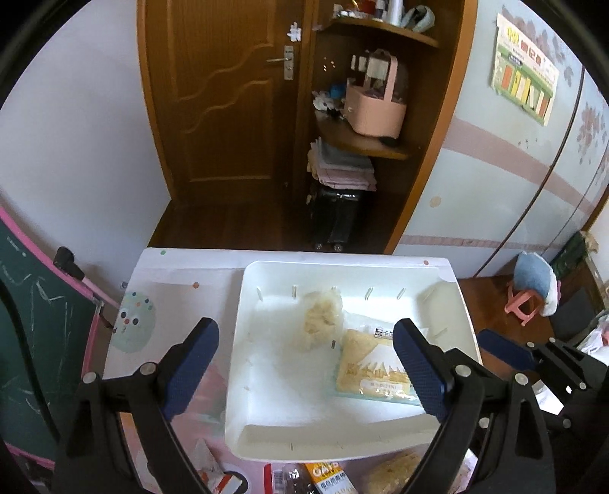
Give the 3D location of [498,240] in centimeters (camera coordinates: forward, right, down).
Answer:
(95.6, 108.3, -9.2)

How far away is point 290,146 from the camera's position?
1224 millimetres

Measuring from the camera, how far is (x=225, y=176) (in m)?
1.350

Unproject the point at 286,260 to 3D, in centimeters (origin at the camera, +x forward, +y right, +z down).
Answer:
(41.3, -2.9, 0.5)

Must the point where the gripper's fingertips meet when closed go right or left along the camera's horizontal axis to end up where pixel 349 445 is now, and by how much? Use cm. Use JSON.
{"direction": "right", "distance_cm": 5.8}

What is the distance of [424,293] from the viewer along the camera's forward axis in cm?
36.3

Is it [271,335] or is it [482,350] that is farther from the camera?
[482,350]

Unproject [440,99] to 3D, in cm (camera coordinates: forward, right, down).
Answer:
(45.6, 38.6, -44.1)

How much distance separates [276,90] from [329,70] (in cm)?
28.4

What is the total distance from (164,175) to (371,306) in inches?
58.44

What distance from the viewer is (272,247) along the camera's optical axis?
1287 millimetres

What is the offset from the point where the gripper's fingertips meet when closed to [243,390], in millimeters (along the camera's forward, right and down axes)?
(116, -73, 128)

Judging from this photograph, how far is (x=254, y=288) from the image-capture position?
32.9 centimetres

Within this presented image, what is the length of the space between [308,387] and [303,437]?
74mm

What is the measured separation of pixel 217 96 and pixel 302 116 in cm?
46.7

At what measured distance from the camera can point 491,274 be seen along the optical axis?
4.075 ft

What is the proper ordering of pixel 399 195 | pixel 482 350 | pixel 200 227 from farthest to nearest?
pixel 200 227
pixel 482 350
pixel 399 195

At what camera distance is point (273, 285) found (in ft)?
1.128

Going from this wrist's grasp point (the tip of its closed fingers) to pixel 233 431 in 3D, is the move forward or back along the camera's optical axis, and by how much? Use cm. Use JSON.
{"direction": "forward", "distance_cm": 5.4}

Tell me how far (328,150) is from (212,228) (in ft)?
2.672

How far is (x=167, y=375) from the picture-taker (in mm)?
65

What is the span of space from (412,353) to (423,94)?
30.48 inches

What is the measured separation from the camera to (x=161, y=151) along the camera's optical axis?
113.1cm

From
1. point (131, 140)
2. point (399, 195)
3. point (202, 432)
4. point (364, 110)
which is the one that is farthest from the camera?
point (131, 140)

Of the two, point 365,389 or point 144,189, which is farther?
point 144,189

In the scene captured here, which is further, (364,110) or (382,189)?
(382,189)

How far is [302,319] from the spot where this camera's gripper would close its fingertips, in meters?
0.227
